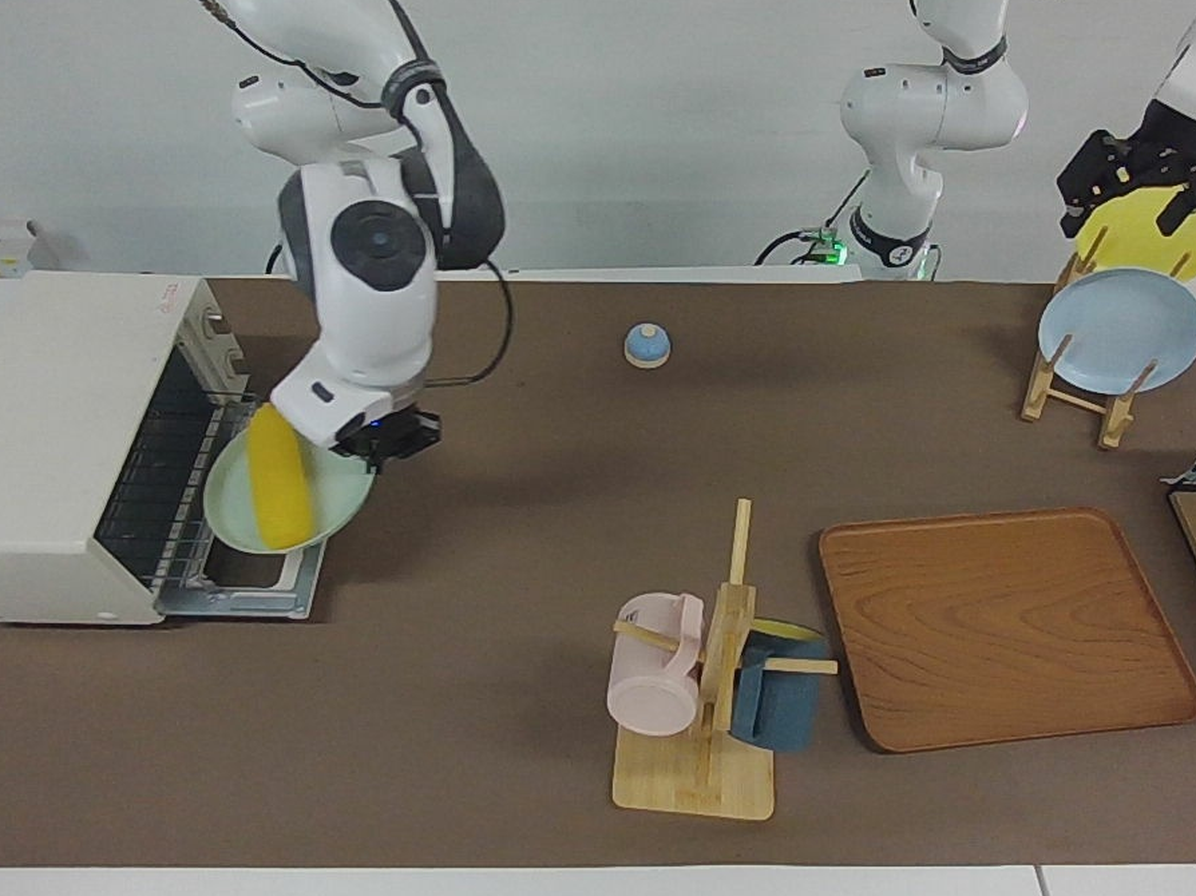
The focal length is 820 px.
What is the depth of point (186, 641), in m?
0.905
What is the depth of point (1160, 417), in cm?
111.0
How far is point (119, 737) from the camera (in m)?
0.844
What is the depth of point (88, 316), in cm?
90.5
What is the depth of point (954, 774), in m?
0.840
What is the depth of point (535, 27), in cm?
155.1
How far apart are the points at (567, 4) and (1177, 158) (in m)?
1.165
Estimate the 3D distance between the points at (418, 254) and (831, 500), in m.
0.633
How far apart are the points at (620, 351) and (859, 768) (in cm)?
61.5
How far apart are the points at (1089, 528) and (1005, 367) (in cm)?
25.9
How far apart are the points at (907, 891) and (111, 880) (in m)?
0.747
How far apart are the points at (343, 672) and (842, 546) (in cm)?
58.3
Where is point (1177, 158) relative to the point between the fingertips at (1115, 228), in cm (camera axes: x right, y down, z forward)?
0.1, -3.5, -8.4
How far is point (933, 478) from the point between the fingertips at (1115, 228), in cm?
38.6
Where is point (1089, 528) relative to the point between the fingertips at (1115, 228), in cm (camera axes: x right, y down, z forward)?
12.2, 30.1, 25.7
